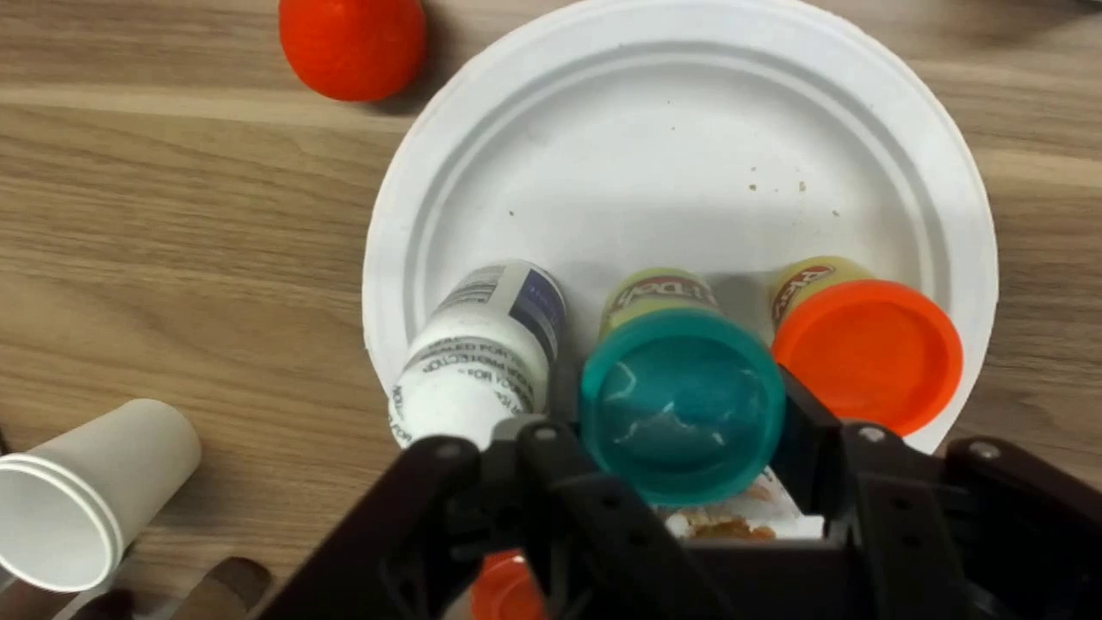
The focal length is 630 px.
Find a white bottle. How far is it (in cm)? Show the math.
Location: (485, 344)
Edge pixels: (411, 343), (551, 374)
Size in the image = √((551 - 411)² + (374 - 343)²) = 143 px
Physical size ≈ 4.3 cm
Depth = focal length · physical size / size in the image = 630 · 4.3 / 143 = 18.9 cm
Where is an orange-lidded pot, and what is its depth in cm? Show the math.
Location: (869, 356)
Edge pixels: (812, 293), (942, 411)
Size in the image = √((942 - 812)² + (411 - 293)²) = 176 px
Physical size ≈ 5.2 cm
Depth = focal length · physical size / size in the image = 630 · 5.2 / 176 = 18.6 cm
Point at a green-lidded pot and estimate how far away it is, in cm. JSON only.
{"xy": [689, 387], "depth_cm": 15.8}
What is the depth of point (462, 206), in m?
0.233
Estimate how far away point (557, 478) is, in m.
0.105
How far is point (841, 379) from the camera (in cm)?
18.7
